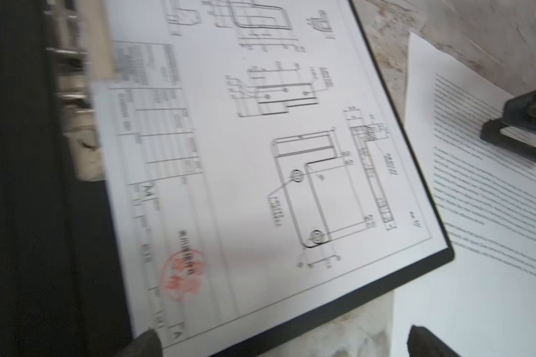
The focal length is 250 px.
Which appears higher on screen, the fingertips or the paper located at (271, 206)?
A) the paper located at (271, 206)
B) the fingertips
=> A
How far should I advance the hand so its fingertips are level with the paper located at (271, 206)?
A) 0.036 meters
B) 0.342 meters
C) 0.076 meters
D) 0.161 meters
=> C
